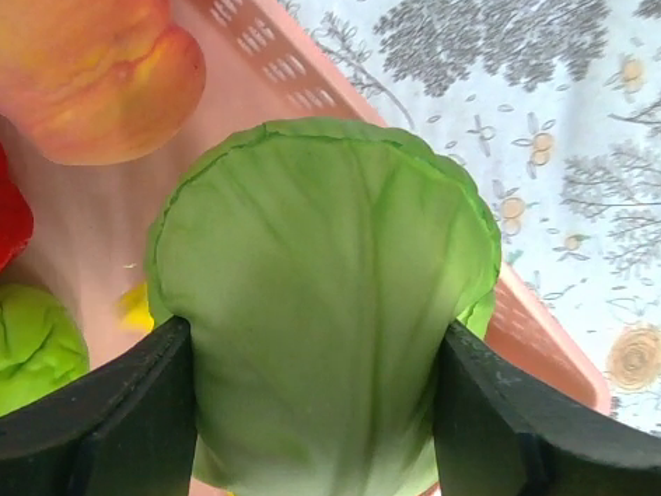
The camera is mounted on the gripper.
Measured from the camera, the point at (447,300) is 4.8 inches away.
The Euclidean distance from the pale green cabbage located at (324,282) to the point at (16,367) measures 5.7 inches.
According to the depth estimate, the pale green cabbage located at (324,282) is 4.6 inches from the camera.
